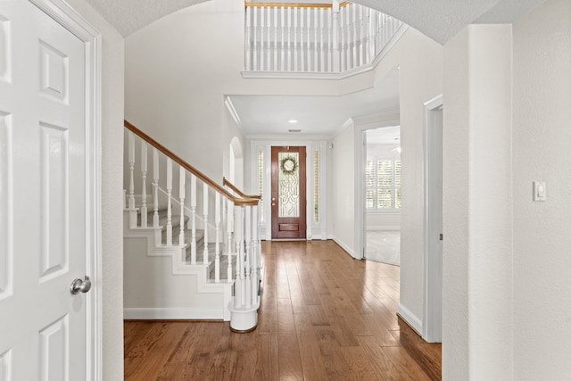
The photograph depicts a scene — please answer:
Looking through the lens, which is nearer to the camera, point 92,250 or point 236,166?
point 92,250

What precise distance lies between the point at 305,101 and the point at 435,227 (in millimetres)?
2627

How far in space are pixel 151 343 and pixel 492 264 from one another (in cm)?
248

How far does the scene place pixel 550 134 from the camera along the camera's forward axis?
146 cm

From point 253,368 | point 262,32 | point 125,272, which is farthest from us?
point 262,32

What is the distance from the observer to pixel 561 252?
4.71ft

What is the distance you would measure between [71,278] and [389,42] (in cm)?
345

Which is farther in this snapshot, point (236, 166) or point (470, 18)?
point (236, 166)

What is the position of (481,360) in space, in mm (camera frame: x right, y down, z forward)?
(935, 814, 1471)

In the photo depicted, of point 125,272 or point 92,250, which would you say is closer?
point 92,250

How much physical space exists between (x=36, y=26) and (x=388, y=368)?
2613 mm

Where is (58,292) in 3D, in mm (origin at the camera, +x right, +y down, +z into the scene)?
(-834, 373, 1131)

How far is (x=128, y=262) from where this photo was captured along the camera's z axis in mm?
2885

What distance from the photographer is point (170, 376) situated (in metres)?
2.05

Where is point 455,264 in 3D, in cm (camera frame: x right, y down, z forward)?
(88, 38, 159)

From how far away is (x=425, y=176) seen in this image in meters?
2.59

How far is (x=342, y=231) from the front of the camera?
636cm

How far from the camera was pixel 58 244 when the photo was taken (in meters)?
1.13

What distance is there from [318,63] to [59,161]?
12.3 feet

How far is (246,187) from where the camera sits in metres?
7.13

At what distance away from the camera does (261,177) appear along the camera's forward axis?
23.7 feet

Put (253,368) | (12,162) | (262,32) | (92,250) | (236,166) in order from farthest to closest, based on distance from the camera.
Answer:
(236,166) > (262,32) > (253,368) > (92,250) > (12,162)

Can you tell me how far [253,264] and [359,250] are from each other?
10.1ft
